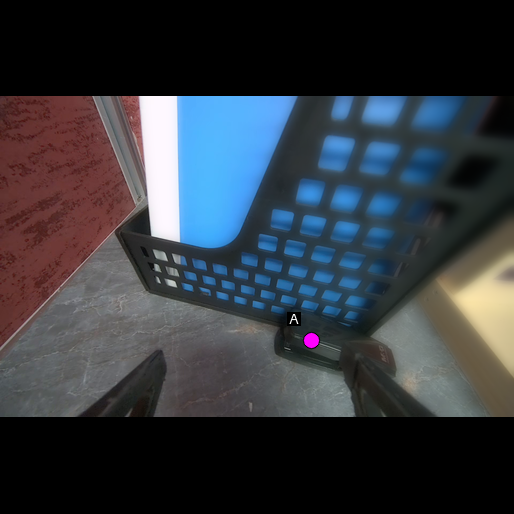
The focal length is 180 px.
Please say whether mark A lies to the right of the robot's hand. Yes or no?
Yes

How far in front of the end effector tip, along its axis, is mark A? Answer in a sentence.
Mark A is 4.5 centimeters ahead.

